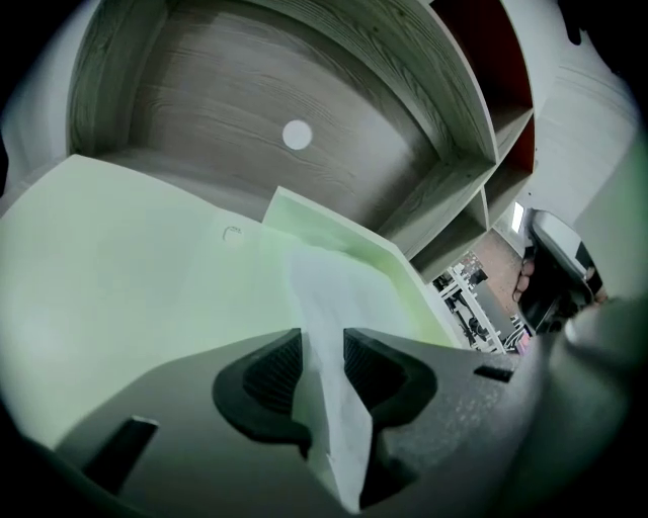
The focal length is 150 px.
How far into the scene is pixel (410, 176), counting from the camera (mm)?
roughly 316 millimetres

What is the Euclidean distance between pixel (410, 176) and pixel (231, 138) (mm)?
roughly 384 millimetres

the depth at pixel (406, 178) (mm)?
roughly 319 millimetres

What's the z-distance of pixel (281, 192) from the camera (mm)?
roughly 157 millimetres

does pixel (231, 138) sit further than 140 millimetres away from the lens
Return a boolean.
true

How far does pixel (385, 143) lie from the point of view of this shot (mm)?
roughly 251 millimetres

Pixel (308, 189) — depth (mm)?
roughly 297 millimetres

